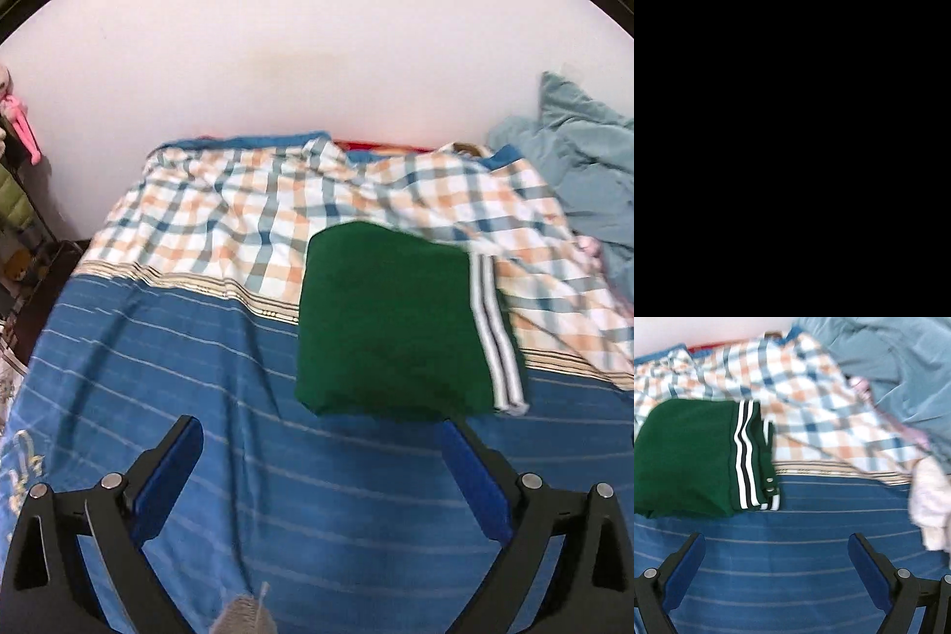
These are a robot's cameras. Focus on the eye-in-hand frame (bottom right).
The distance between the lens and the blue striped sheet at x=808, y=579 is 0.382 m.
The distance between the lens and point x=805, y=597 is 0.362 m.
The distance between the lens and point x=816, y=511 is 0.449 m.
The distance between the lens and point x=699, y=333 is 0.512 m.
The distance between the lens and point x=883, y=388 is 0.489 m.
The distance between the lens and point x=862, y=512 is 0.465 m.
